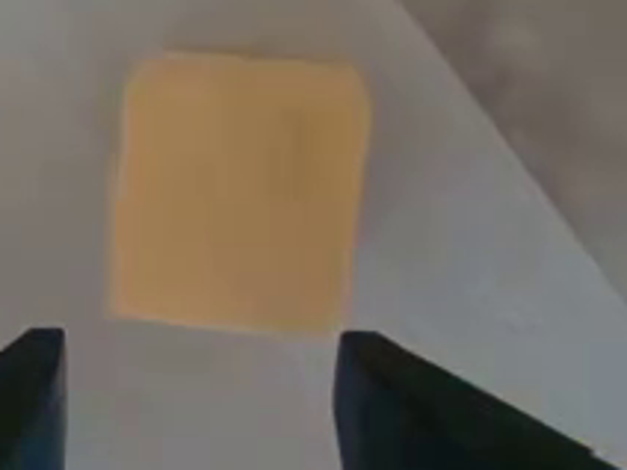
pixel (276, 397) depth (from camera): 16 centimetres
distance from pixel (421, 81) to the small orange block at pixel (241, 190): 4 centimetres
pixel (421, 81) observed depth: 15 centimetres
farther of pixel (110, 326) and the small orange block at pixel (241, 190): pixel (110, 326)
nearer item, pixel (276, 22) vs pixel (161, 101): pixel (161, 101)
